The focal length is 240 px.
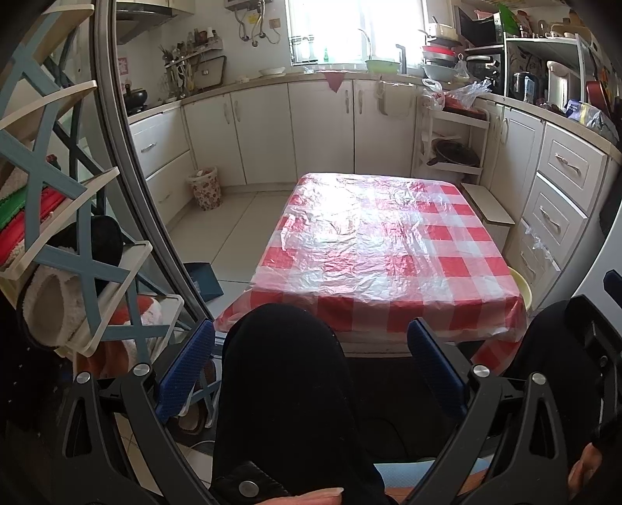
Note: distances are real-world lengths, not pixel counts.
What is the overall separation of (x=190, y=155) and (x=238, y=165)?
376 mm

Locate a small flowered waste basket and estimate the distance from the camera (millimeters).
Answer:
[205,188], 1444 millimeters

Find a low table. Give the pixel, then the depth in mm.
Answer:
(381, 248), 448 mm

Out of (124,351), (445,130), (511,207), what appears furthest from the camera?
(445,130)

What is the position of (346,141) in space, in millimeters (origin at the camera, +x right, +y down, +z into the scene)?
(225, -669, 1327)

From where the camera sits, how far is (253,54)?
1.397 meters

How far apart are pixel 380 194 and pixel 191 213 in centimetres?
137.4

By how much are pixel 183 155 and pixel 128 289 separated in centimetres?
139.4

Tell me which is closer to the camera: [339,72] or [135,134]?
[135,134]

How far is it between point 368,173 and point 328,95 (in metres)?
0.553

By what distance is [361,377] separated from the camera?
2.160ft

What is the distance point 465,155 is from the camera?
42.35 inches

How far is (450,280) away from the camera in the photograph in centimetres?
36.7

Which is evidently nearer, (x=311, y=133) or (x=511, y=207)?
(x=511, y=207)

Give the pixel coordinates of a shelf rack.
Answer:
(84,236)

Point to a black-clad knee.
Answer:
(280, 373)

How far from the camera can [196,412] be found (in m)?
0.478

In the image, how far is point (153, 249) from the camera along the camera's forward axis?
540 mm

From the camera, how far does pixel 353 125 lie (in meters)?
1.251

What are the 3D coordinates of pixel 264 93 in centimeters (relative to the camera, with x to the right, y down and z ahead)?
(-27.0, -95.5, 118.2)

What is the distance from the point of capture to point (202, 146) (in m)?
1.435
